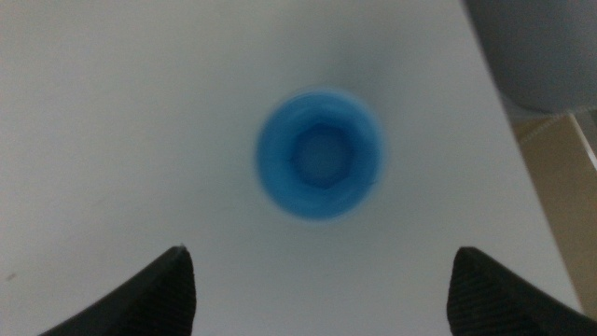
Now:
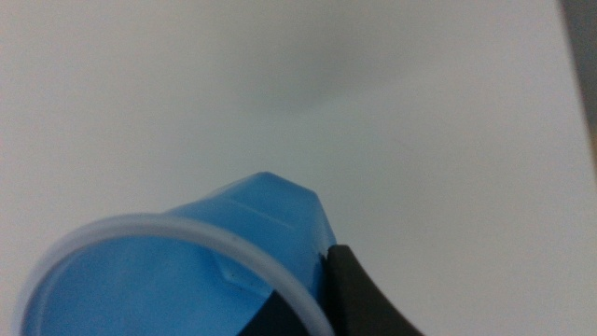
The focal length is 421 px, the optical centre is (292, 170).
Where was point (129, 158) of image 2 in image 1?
[155, 122]
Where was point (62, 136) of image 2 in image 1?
[110, 111]
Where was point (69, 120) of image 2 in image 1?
[114, 100]
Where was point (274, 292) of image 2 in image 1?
on the gripper
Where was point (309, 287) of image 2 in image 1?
on the gripper
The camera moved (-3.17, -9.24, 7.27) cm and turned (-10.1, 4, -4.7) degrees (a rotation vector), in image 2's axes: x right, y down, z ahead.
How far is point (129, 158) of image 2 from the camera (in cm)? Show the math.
In image 1: (155, 122)
Lens distortion: small
With the camera's turn undone = (155, 122) rotated by (10.1, -4, 4.7) degrees = (123, 29)
Disparity in y = 29 - 158 = -129 px
Pixels from centre = 29 - 170 = -141 px
Depth = (focal length × move down - pixels from centre × move ahead) / disparity = (421 × (-9.24) - (-141) × 7.27) / (-129) = (-3890.04 - (-1025.07)) / (-129) = -2864.97 / (-129) = 22.2 cm
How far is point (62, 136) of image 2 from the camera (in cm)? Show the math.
In image 1: (110, 111)
Lens distortion: small
With the camera's turn undone = (110, 111) rotated by (10.1, -4, 4.7) degrees = (74, 12)
Disparity in y = 12 - 136 = -124 px
Pixels from centre = 12 - 170 = -158 px
Depth = (focal length × move down - pixels from centre × move ahead) / disparity = (421 × (-9.24) - (-158) × 7.27) / (-124) = (-3890.04 - (-1148.66)) / (-124) = -2741.38 / (-124) = 22.1 cm
